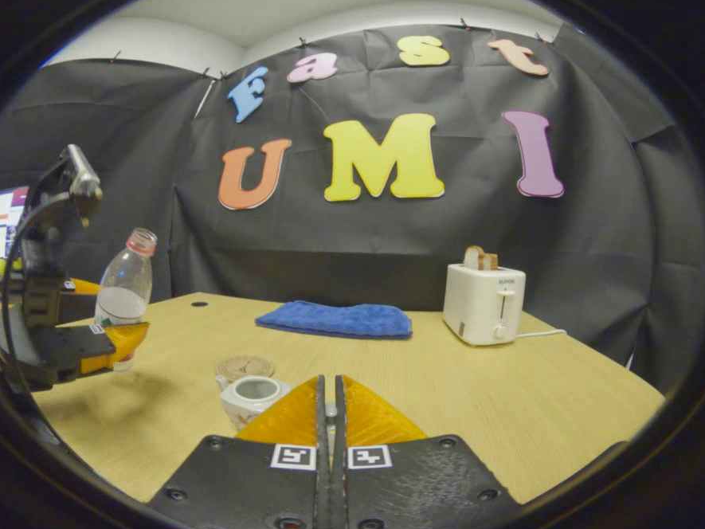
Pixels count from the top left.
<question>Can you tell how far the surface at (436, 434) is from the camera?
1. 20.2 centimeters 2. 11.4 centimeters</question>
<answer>1</answer>
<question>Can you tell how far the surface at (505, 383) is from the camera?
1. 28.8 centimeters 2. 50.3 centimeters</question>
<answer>1</answer>
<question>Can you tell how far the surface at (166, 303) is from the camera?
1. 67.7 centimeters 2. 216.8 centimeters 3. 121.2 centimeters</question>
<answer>1</answer>
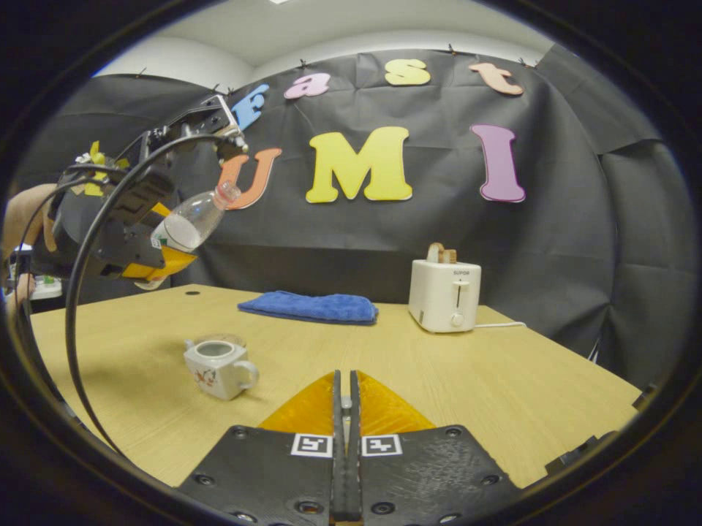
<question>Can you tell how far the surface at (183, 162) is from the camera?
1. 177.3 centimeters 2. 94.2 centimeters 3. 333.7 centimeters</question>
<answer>2</answer>
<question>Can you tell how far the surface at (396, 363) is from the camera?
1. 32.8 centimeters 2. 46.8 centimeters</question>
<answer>1</answer>
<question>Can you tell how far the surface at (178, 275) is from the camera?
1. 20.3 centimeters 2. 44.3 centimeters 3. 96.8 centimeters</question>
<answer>3</answer>
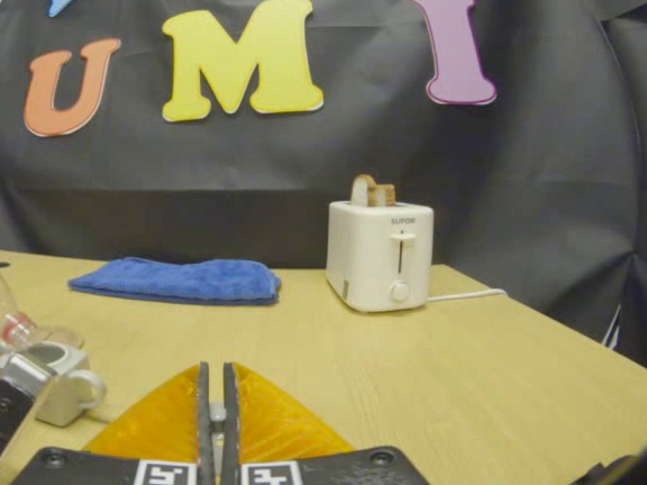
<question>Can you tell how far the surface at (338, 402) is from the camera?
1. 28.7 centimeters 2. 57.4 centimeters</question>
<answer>1</answer>
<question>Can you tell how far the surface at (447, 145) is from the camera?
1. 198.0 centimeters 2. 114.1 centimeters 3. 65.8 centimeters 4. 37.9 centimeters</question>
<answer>3</answer>
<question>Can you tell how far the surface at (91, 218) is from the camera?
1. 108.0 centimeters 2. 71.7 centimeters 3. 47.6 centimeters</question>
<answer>2</answer>
